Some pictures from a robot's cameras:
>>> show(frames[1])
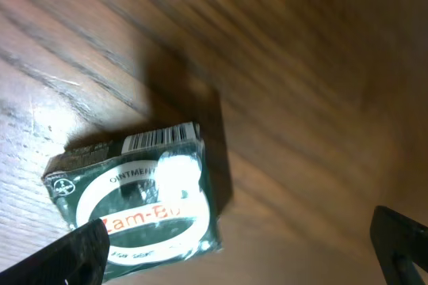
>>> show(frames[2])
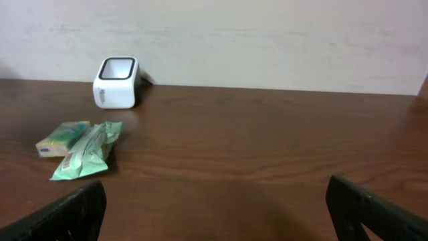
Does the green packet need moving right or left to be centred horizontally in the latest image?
right
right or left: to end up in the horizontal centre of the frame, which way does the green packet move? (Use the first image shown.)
right
